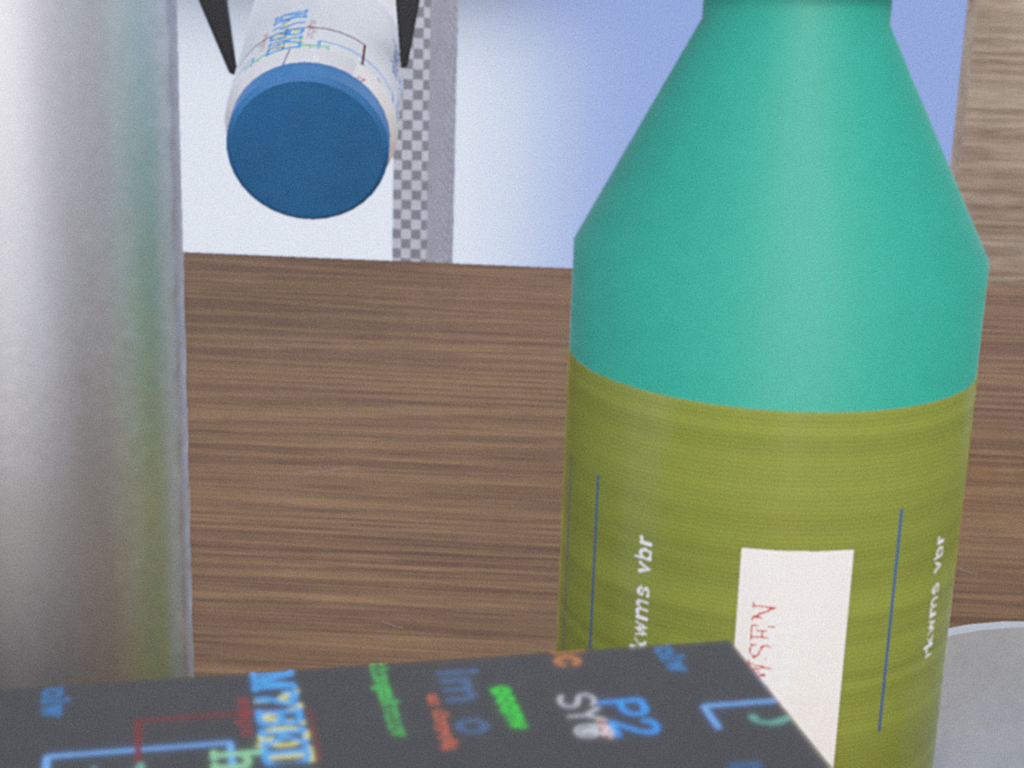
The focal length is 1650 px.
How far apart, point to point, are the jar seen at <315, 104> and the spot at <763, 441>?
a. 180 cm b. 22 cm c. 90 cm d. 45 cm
d
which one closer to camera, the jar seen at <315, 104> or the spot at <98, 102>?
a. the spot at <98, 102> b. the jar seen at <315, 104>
a
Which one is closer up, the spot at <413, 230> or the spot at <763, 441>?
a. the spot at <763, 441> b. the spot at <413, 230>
a
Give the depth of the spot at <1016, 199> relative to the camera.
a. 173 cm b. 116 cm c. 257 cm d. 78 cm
c
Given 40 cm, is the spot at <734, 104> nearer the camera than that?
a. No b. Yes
b
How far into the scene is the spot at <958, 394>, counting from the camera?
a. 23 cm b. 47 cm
a
